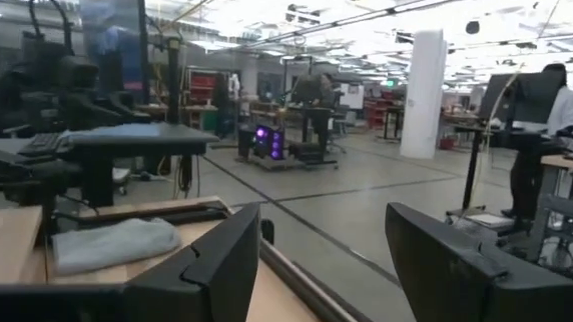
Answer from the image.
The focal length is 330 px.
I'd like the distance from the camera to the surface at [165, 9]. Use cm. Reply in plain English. Looking through the camera, the surface at [165, 9] is about 540 centimetres away.
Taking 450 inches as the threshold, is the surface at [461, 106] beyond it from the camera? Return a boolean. False
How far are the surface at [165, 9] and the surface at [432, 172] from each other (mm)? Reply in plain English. In the real scene, the surface at [165, 9] and the surface at [432, 172] are separated by 5176 millimetres, point to point.
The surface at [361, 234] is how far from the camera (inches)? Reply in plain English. Seen from the camera, the surface at [361, 234] lies at a depth of 116 inches.
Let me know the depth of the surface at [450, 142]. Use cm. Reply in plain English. From the viewpoint of this photo, the surface at [450, 142] is 667 centimetres away.
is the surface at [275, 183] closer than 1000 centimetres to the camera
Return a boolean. True
